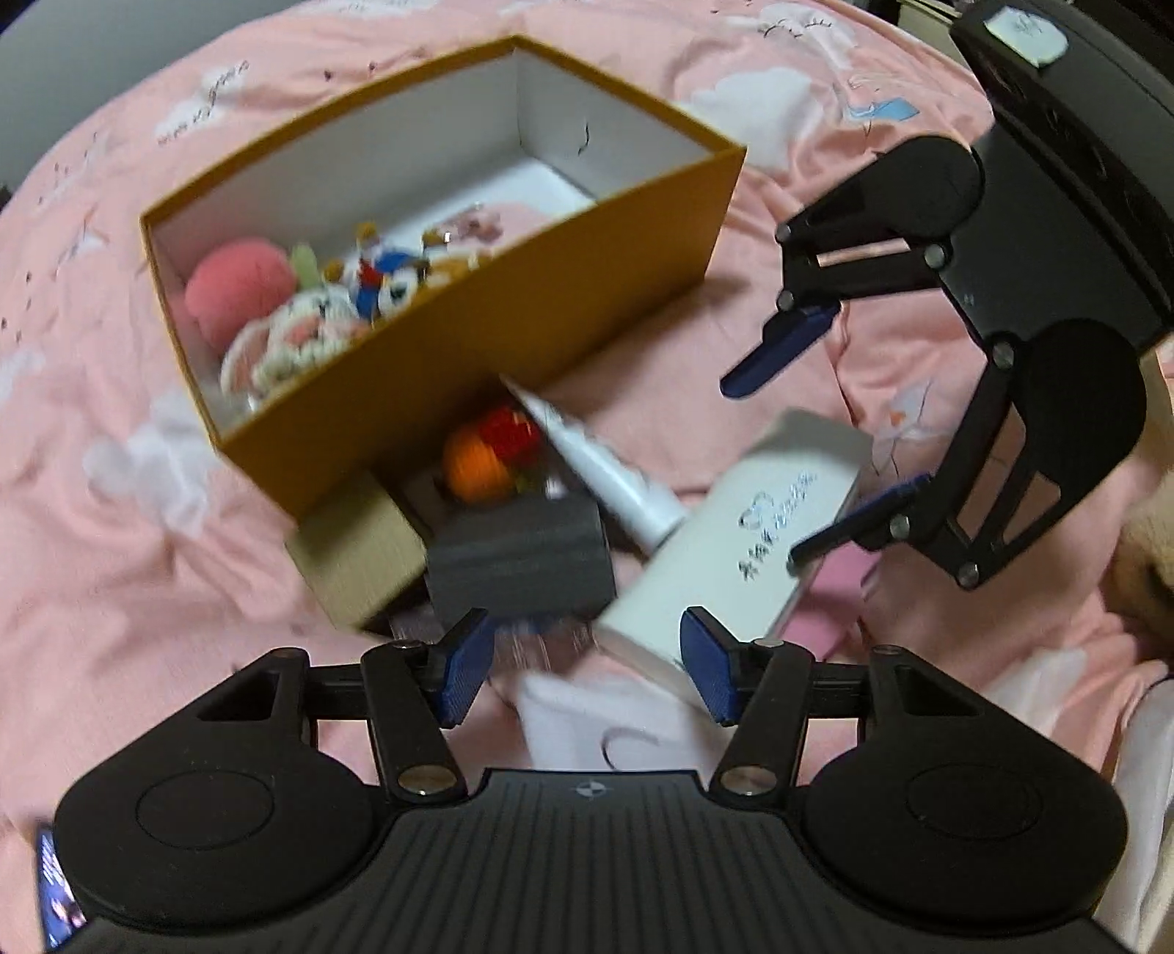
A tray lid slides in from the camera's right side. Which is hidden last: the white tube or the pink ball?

the pink ball

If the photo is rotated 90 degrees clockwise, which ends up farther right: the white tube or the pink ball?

the pink ball

